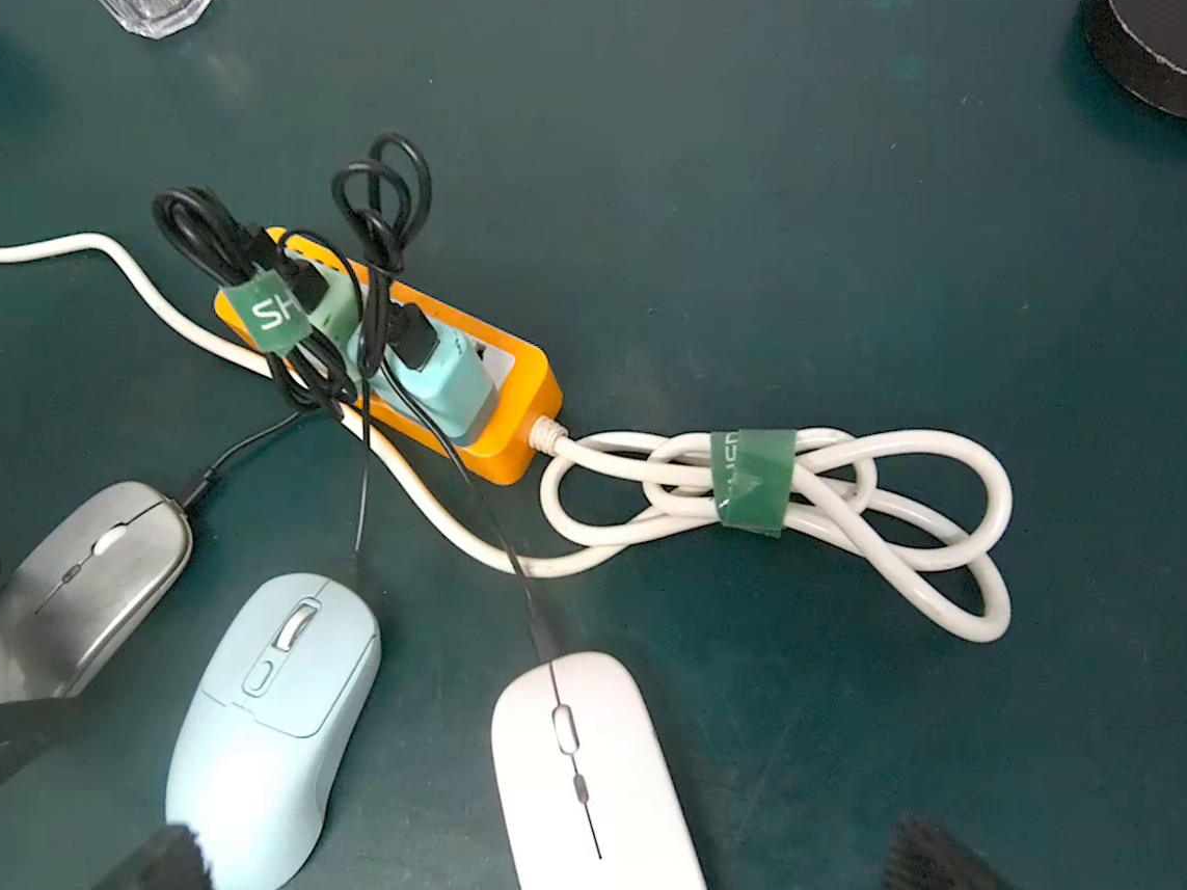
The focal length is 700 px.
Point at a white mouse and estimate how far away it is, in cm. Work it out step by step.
Position in the image: (609, 869)
Edges: (518, 876), (686, 826)
Span in pixels = √((686 − 518)² + (876 − 826)²) = 175 px
True span ≈ 5.8 cm
Depth = focal length × true span ÷ span in pixels = 700 × 5.8 ÷ 175 = 23.2 cm
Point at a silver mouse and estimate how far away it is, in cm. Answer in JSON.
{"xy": [69, 605], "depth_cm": 30.1}
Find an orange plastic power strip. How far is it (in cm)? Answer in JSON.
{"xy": [497, 454], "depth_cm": 27.6}
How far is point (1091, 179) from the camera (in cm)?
30.3
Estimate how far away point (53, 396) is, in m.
0.37
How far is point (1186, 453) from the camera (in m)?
0.26
